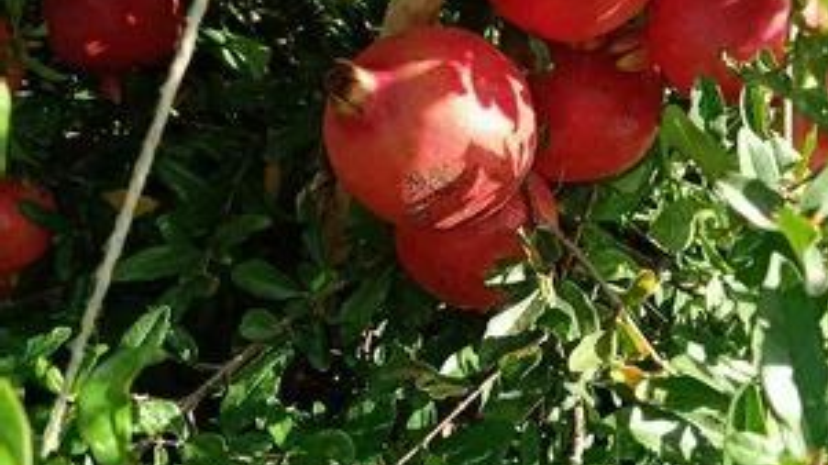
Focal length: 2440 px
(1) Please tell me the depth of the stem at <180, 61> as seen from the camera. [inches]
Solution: 30.6
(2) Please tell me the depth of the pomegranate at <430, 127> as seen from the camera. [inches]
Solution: 40.3
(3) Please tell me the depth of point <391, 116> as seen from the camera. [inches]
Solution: 40.4
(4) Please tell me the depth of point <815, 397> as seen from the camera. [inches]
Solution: 33.4
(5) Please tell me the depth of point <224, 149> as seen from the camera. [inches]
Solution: 50.4
